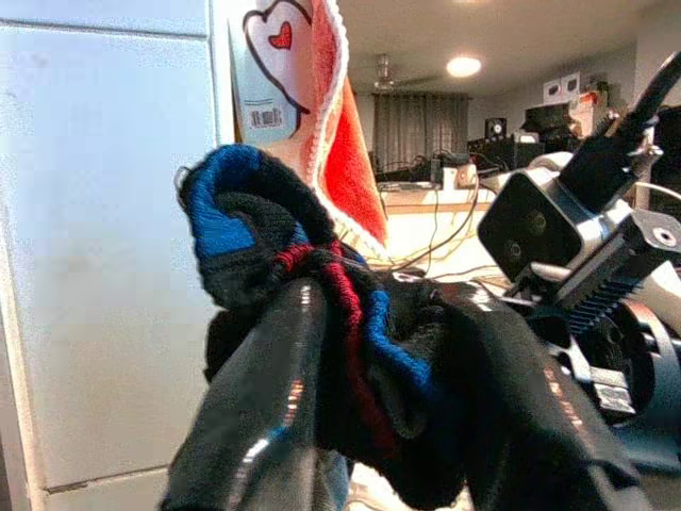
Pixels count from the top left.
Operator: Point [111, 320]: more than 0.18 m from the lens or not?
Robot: yes
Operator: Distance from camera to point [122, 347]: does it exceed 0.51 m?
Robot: no
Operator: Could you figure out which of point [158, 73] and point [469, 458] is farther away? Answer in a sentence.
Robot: Measured from the camera, the farther of point [158, 73] and point [469, 458] is point [158, 73].
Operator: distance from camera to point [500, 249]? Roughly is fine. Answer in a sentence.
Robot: Looking through the camera, point [500, 249] is about 0.18 m away.
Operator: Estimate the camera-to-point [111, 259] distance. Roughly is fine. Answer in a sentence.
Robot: The range from the camera to point [111, 259] is 0.28 m.
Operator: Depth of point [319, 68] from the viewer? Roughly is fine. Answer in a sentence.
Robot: Measured from the camera, point [319, 68] is 0.34 m away.
